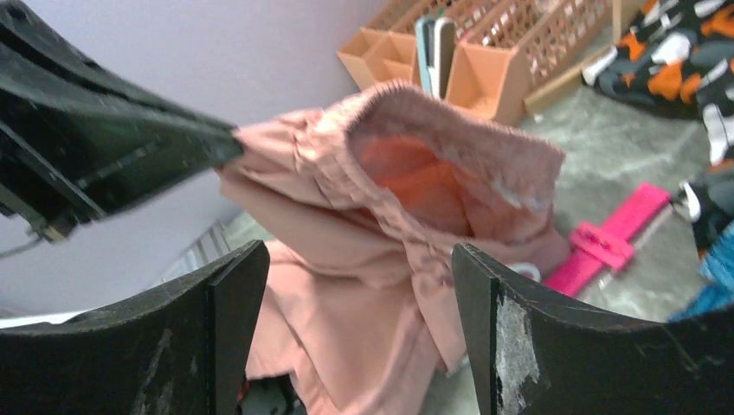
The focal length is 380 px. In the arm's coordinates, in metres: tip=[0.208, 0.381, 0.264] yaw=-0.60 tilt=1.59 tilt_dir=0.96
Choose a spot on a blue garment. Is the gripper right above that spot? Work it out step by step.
Blue garment: at (714, 298)
Spot straight below the gripper: (503, 402)
Offset right in the image: about 0.162 m
Offset up in the image: about 0.034 m
Image right, in the arm's axes = (cos(yaw), sin(yaw)) = (cos(-0.60), sin(-0.60)) = (0.825, -0.565)
Image up, in the arm's axes = (-sin(yaw), cos(yaw)) = (0.565, 0.825)
Move = offset right * image right + offset up * image up = 0.162 * (0.825, -0.565) + 0.034 * (0.565, 0.825) = (0.153, -0.063) m
New position = tip + move = (0.208, 0.381) + (0.153, -0.063) = (0.361, 0.318) m
Distance to move = sqrt(0.153^2 + (-0.063)^2) = 0.165 m
Lined up (within 0.02 m)? 0.165 >= 0.02, so no
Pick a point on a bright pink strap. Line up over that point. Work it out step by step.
Bright pink strap: at (605, 250)
Spot straight below the gripper: (503, 402)
Offset right in the image: about 0.120 m
Offset up in the image: about 0.106 m
Image right, in the arm's axes = (cos(yaw), sin(yaw)) = (cos(-0.60), sin(-0.60)) = (0.825, -0.565)
Image up, in the arm's axes = (-sin(yaw), cos(yaw)) = (0.565, 0.825)
Move = offset right * image right + offset up * image up = 0.120 * (0.825, -0.565) + 0.106 * (0.565, 0.825) = (0.159, 0.020) m
New position = tip + move = (0.208, 0.381) + (0.159, 0.020) = (0.367, 0.401) m
Distance to move = sqrt(0.159^2 + 0.020^2) = 0.160 m
Lined up already (within 0.02 m)? 0.160 >= 0.02, so no
